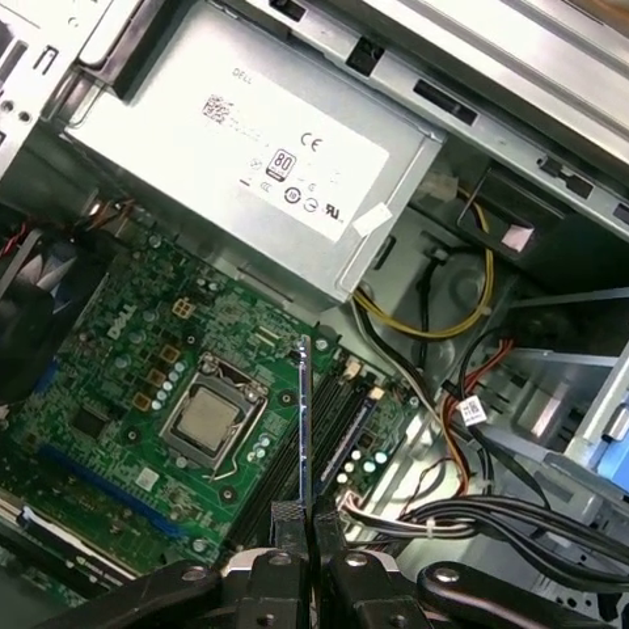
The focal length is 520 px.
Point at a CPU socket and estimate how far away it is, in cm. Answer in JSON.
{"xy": [220, 405], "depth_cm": 34.2}
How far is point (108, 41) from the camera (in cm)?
19.8
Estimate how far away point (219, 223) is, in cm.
20.9
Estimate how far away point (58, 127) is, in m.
0.211
